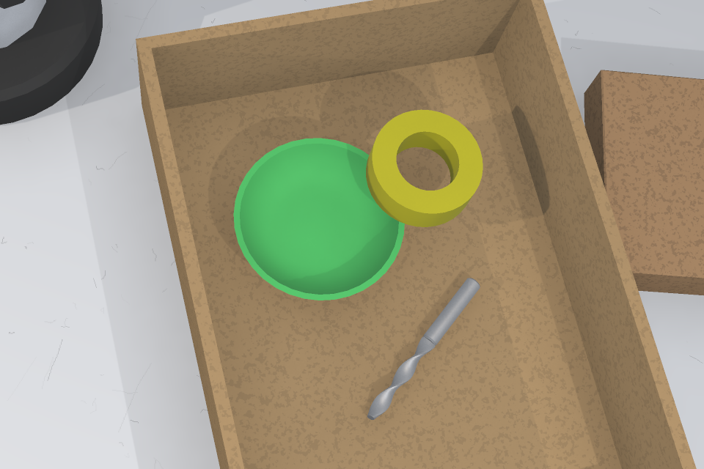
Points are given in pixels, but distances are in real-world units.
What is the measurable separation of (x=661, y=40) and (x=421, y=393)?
0.823ft

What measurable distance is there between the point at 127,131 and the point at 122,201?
39mm

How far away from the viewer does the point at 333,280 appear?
0.614 m

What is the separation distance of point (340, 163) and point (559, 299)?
13.4cm

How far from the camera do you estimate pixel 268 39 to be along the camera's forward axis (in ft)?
1.940

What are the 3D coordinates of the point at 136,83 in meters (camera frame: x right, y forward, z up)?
(-0.114, 0.645, 0.080)

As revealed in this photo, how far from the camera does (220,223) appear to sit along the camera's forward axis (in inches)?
24.53

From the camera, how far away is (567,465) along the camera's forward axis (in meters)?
0.606

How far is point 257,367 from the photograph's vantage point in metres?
0.602

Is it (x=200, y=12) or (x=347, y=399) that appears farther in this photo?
(x=200, y=12)

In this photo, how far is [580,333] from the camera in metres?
0.628

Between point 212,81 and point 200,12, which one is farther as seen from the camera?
point 200,12

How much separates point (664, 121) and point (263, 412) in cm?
25.8

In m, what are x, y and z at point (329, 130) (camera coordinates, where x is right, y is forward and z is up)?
(-0.012, 0.647, 0.055)

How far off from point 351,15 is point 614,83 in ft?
0.498

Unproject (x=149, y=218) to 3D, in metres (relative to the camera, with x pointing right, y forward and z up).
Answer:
(-0.103, 0.622, 0.008)

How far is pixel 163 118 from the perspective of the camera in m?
0.560

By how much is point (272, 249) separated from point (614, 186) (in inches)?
7.00

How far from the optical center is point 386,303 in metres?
0.621

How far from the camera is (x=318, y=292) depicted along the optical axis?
603mm
